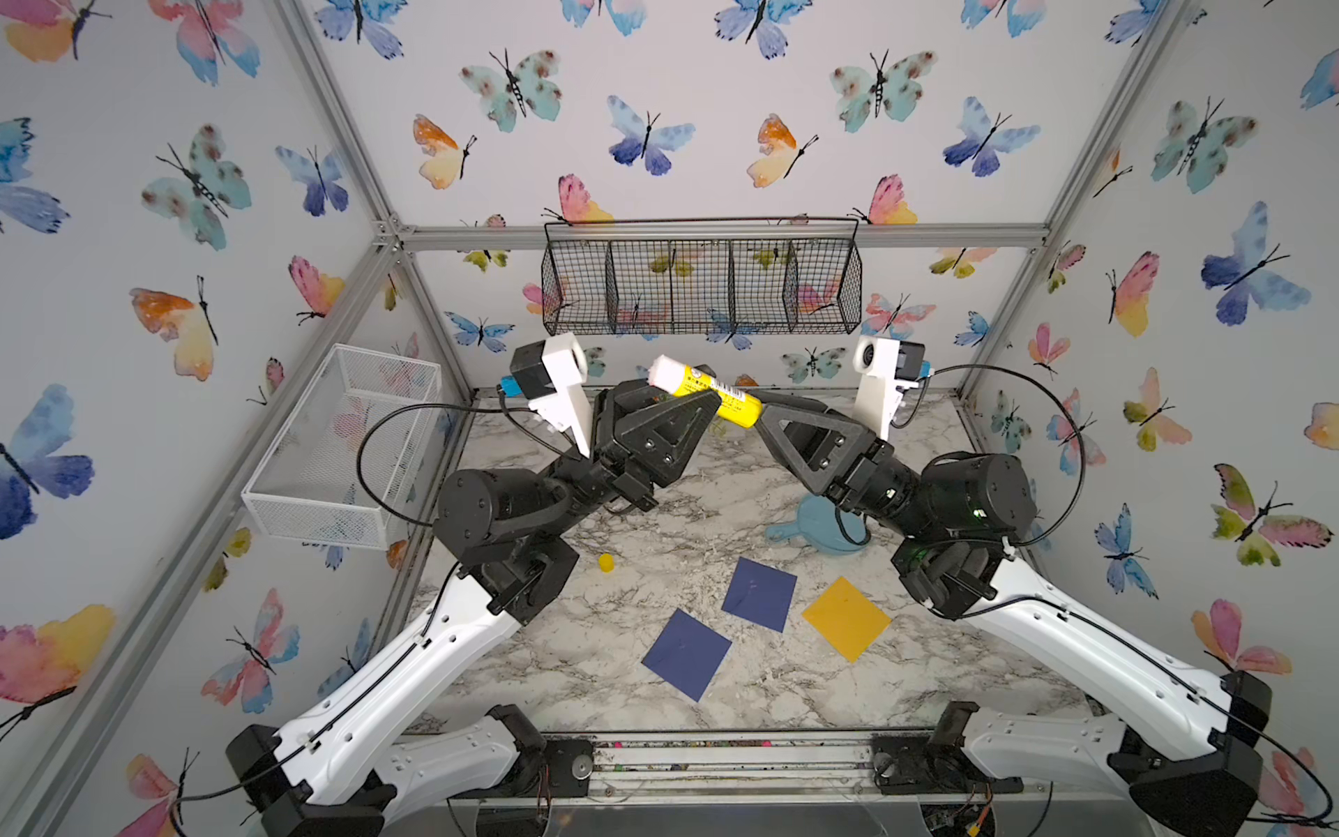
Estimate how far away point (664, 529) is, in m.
1.011
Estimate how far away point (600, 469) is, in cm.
38.4
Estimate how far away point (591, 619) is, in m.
0.896
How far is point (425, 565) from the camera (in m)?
0.966
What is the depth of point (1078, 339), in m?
0.931
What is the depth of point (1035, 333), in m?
1.030
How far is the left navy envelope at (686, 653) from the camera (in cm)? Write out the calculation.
Actual span: about 11.0 cm
Edge pixels: (657, 634), (714, 672)
Span in the image = sqrt((714 - 657)^2 + (672 - 634)^2) = 69 px
Focal length: about 530 px
Distance = focal length * actual span / span in the image = 530 * 11.0 / 69 = 84.5 cm
